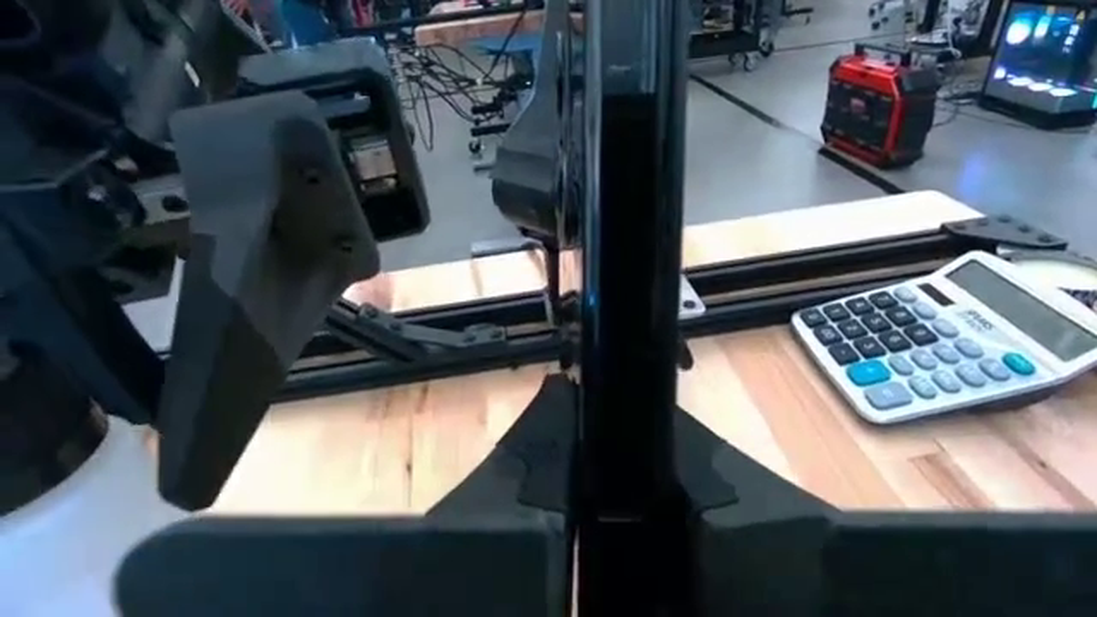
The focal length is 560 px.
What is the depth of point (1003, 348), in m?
0.332
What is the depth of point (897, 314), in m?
0.376
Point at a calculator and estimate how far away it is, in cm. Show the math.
Position in the image: (965, 340)
Opposite edges: (833, 384), (1075, 302)
Span in the image = √((1075 − 833)² + (384 − 302)²) = 256 px
Actual span ≈ 14.7 cm
Distance from the camera = focal length × actual span / span in the image = 560 × 14.7 / 256 = 32.2 cm
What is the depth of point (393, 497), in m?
0.329
